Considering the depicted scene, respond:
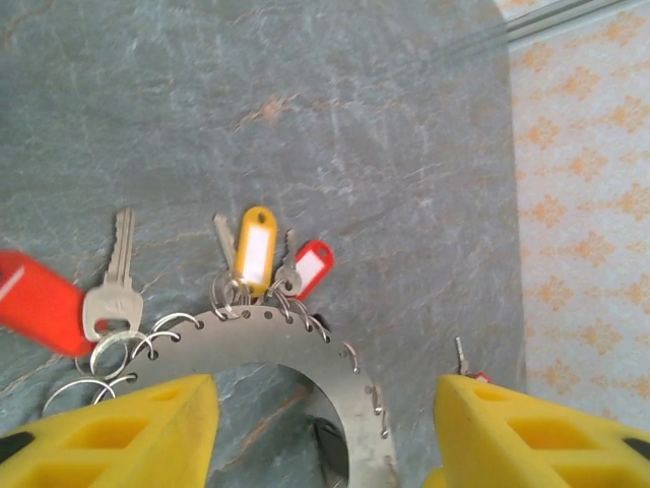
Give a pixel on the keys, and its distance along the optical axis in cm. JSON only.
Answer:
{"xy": [117, 275], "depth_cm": 16.0}

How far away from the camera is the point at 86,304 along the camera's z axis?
0.149 meters

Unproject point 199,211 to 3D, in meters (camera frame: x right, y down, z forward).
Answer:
(-0.058, -0.016, 0.193)

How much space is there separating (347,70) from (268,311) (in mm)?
198

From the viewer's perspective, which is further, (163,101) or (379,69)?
(379,69)

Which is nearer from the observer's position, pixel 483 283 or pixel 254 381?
pixel 254 381

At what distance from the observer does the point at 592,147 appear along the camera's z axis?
26.05 inches

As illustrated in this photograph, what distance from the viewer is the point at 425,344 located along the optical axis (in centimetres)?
36.8

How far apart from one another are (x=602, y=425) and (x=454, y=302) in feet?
1.229

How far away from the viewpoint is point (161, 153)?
0.589 feet

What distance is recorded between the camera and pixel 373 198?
314 mm

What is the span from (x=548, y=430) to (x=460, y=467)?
1.8cm

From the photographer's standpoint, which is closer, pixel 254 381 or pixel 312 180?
pixel 254 381

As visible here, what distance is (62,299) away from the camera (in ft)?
0.464

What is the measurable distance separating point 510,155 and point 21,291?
0.681 m

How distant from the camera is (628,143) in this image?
632 millimetres

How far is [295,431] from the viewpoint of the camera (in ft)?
0.762

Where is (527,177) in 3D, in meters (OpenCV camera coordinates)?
(0.378, -0.123, 0.723)
